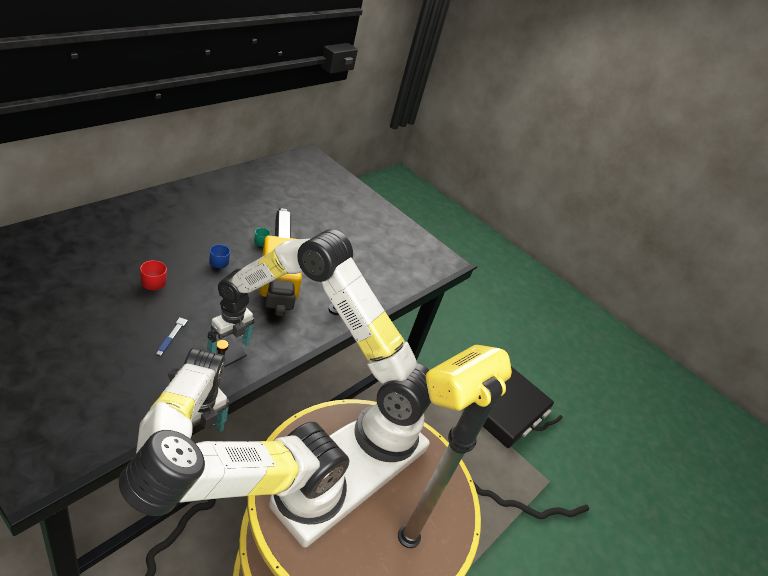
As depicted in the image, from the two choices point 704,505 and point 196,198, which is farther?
point 704,505

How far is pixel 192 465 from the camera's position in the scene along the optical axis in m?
1.00

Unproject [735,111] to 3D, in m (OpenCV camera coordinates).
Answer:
(1.691, -0.849, 3.015)

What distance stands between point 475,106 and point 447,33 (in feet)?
1.60

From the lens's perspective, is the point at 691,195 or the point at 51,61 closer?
the point at 51,61

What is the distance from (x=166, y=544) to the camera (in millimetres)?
2198

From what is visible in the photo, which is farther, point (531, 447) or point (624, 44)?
point (624, 44)

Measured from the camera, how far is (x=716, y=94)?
9.990 feet

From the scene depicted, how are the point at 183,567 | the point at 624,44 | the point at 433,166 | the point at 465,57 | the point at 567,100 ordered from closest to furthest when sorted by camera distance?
the point at 183,567, the point at 624,44, the point at 567,100, the point at 465,57, the point at 433,166

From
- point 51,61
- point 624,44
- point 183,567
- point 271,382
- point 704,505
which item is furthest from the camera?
point 624,44

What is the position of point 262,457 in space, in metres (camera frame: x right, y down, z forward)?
(-0.224, 0.313, 1.157)

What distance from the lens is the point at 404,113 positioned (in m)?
3.46

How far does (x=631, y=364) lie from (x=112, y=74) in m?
3.00

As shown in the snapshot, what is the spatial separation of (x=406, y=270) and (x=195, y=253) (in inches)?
30.94

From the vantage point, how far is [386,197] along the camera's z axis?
4.24m

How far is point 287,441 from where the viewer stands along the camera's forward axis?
125.0 cm

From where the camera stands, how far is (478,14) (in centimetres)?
377.2

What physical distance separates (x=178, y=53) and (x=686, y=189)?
259.8cm

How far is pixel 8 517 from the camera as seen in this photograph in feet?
4.63

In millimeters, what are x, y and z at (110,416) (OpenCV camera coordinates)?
(-728, 342, 1669)

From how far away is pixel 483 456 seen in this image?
282.2 cm

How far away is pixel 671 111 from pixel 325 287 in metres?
2.53

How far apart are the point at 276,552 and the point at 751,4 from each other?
3.02 meters
